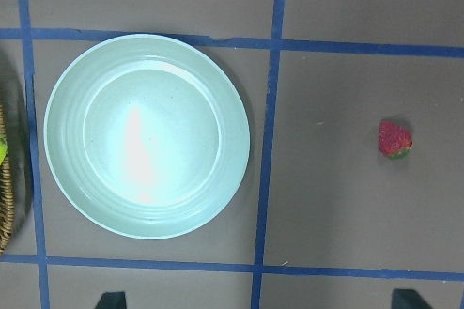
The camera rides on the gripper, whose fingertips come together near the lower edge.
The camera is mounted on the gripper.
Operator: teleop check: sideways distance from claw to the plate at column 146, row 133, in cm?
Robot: From here, 10 cm left.
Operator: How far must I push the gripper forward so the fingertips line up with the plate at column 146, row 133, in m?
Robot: Roughly 0.29 m ahead of the tips.
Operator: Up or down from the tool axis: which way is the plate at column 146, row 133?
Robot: Move up.
